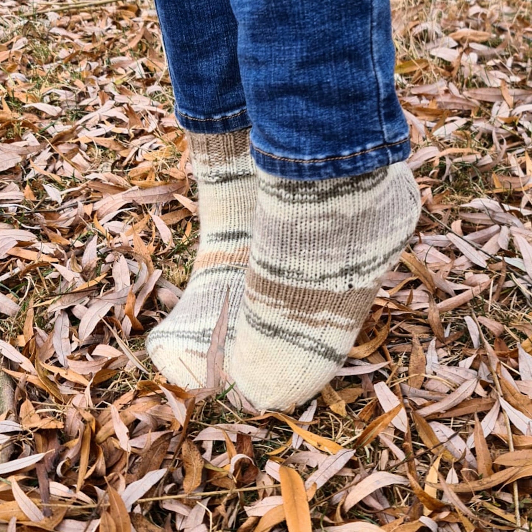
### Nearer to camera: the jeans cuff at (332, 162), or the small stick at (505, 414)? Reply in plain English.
For the jeans cuff at (332, 162) versus the small stick at (505, 414), closer to the camera is the jeans cuff.

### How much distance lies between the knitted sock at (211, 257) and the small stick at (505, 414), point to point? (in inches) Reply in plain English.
A string stretched from the knitted sock at (211, 257) to the small stick at (505, 414) would measure 11.3 in.

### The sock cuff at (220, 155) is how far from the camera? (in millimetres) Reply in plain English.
Looking through the camera, the sock cuff at (220, 155) is about 709 mm away.

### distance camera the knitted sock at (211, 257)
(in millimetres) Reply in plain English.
The estimated depth of the knitted sock at (211, 257) from the camera is 754 mm.

